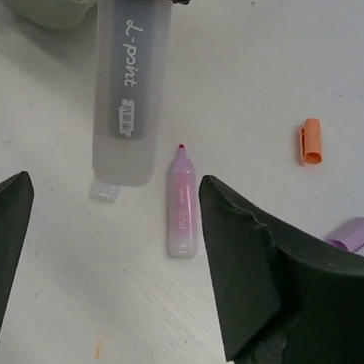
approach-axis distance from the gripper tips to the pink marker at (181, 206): 0.088 m
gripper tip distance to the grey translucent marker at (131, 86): 0.040 m
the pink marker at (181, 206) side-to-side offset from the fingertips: 0.049 m right
